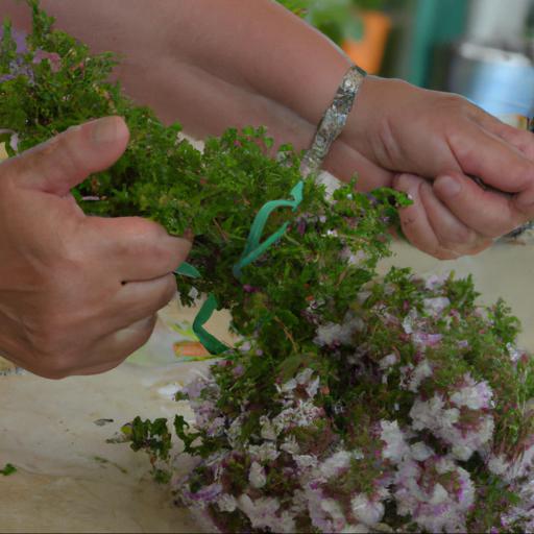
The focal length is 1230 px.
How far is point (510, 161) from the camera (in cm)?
77.1
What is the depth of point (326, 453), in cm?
62.8
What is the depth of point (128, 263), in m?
0.625
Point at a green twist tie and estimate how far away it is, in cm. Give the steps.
Location: (260, 227)
Edge pixels: (234, 275), (301, 181)
Span in the image = sqrt((301 - 234)^2 + (275 - 181)^2) = 115 px
True span: about 6.0 cm
Distance from the camera = focal length * true span / span in the image = 1230 * 6.0 / 115 = 64.2 cm
